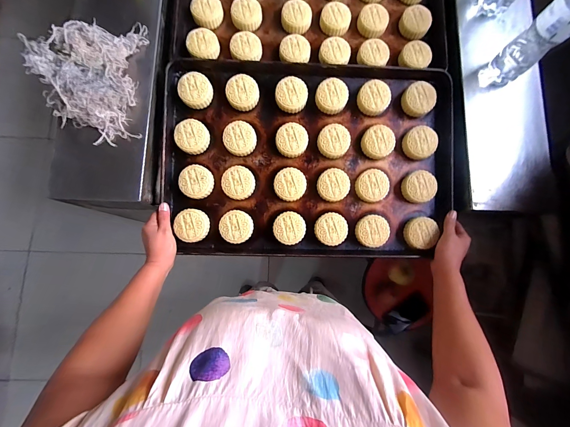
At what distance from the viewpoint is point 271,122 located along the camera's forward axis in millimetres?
579

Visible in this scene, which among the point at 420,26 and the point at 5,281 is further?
the point at 5,281

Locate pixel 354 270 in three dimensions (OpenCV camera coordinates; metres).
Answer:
(0.395, 0.323, 1.488)

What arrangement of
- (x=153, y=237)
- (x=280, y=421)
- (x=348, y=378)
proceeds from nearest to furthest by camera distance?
(x=280, y=421)
(x=348, y=378)
(x=153, y=237)

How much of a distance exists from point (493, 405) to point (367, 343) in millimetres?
183

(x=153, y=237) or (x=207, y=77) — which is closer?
(x=153, y=237)

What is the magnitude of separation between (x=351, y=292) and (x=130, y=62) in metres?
1.36

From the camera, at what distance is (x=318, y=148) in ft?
1.88

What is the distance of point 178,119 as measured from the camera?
0.58 meters

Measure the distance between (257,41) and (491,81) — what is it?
50.4cm

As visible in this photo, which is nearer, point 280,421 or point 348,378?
point 280,421

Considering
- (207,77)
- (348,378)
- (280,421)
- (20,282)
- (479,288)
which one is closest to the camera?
(280,421)

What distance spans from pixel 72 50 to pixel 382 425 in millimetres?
724

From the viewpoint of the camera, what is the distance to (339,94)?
1.792 ft

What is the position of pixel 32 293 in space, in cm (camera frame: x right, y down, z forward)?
(-127.4, 40.7, 139.4)

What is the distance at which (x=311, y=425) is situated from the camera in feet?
0.69

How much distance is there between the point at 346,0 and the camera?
62.9 centimetres

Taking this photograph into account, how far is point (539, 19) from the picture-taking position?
43.0cm

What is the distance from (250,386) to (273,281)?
1.17 meters

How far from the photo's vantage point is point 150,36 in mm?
578

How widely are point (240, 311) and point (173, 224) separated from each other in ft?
0.99

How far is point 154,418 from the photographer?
19.8cm

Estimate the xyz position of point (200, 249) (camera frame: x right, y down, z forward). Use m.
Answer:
(-0.173, 0.074, 0.554)
